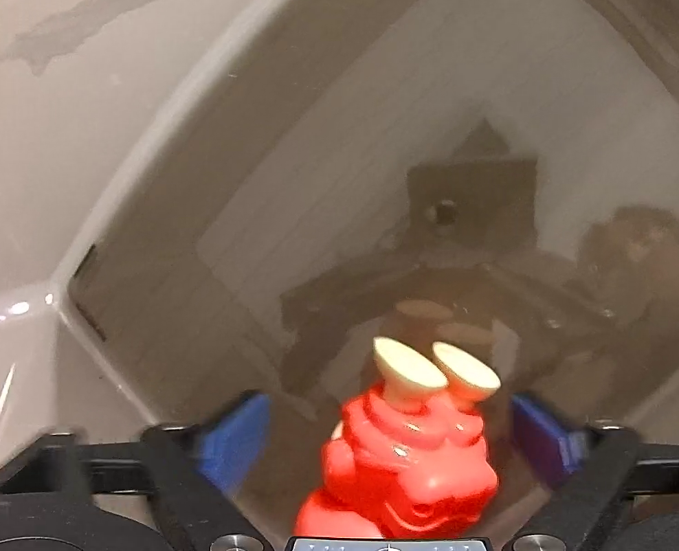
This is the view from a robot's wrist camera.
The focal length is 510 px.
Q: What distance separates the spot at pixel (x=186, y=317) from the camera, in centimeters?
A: 17.1
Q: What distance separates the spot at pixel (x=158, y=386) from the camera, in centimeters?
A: 17.9
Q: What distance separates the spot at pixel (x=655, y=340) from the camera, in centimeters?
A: 13.1
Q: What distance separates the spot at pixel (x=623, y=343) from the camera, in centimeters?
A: 13.4
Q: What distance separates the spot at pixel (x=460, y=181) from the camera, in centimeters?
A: 14.0
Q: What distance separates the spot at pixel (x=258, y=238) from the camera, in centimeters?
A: 15.9
